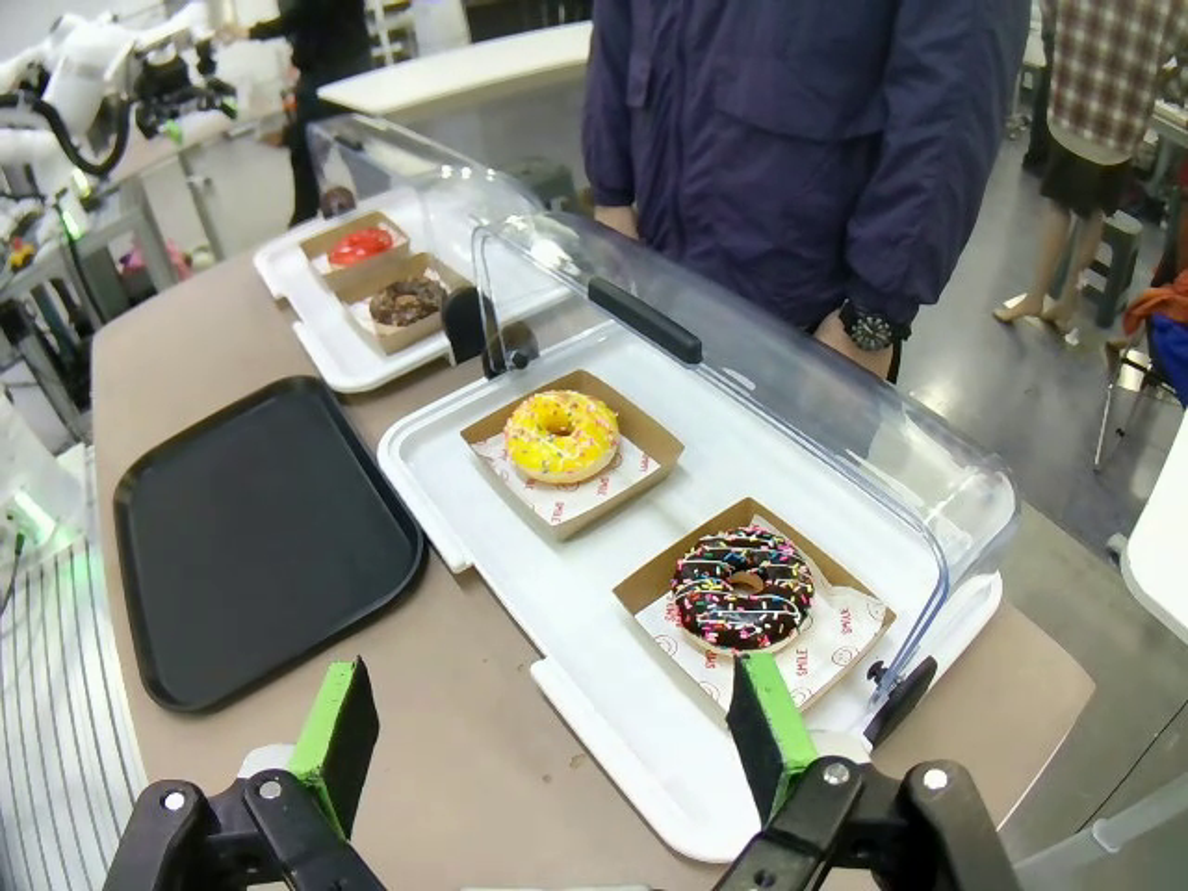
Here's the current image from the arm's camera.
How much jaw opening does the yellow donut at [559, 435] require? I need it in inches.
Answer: 3.4
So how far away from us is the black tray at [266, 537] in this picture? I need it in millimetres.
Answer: 519
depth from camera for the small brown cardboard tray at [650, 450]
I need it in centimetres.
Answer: 53.2
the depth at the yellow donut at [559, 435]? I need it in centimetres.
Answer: 53.2
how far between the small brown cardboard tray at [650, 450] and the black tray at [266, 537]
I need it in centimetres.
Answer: 33.0
